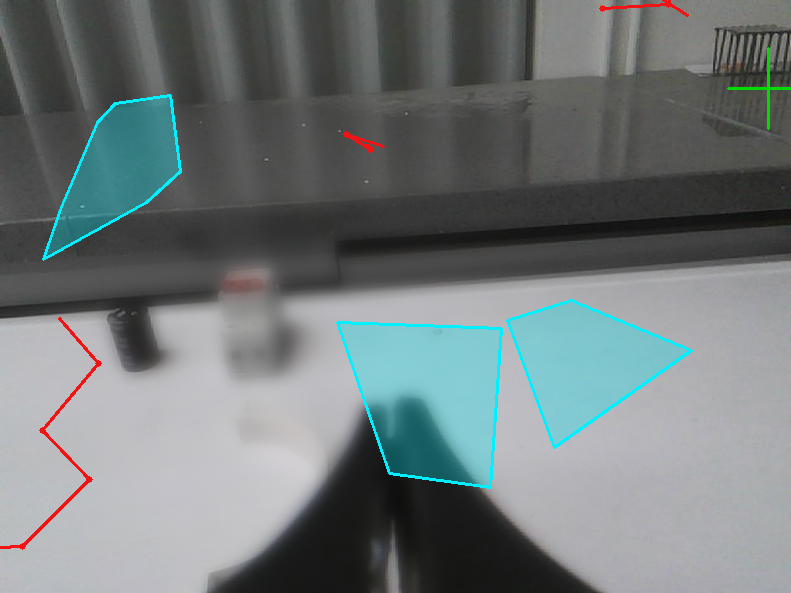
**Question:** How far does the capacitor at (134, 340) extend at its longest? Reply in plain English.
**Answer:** close to 5.3 centimeters

